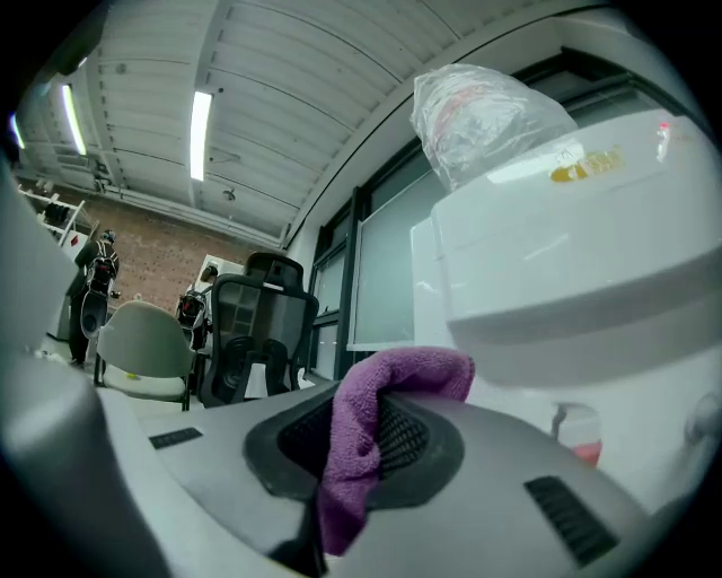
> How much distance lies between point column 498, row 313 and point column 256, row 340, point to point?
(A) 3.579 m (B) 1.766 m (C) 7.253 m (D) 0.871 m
D
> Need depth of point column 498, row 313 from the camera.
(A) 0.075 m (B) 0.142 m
A
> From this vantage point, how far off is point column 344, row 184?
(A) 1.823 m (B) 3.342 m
A
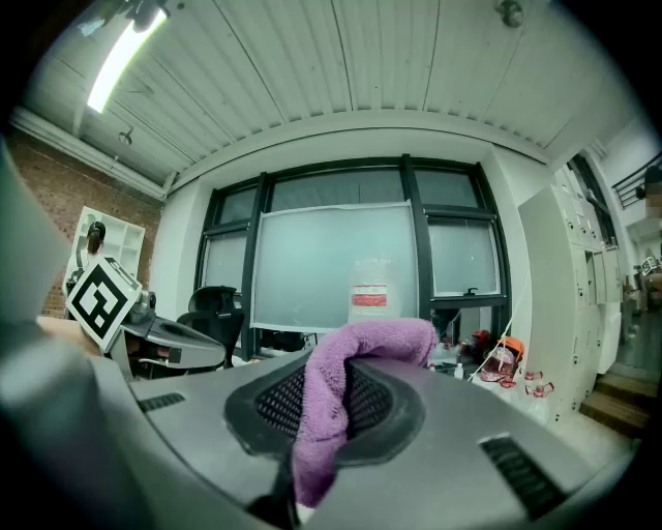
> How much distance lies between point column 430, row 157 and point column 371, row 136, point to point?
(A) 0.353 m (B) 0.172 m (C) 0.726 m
C
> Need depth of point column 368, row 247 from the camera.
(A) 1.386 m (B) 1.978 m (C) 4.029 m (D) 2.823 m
A
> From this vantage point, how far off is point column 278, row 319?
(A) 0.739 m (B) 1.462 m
B
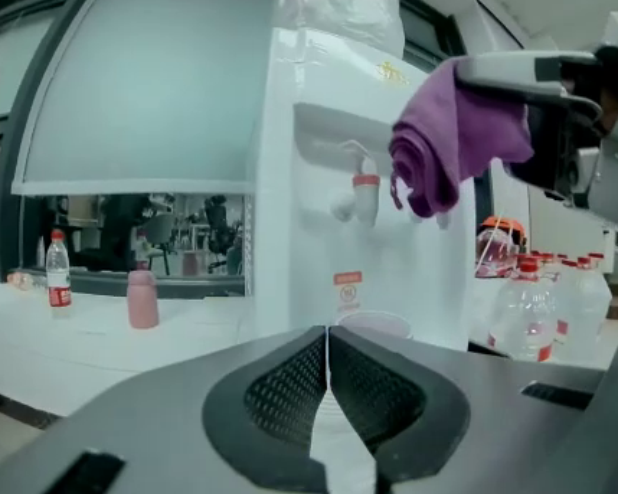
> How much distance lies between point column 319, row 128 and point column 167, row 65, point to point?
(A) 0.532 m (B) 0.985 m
B
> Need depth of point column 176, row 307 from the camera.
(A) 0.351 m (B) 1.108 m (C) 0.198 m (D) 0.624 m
D
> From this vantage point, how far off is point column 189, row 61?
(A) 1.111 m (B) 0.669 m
B
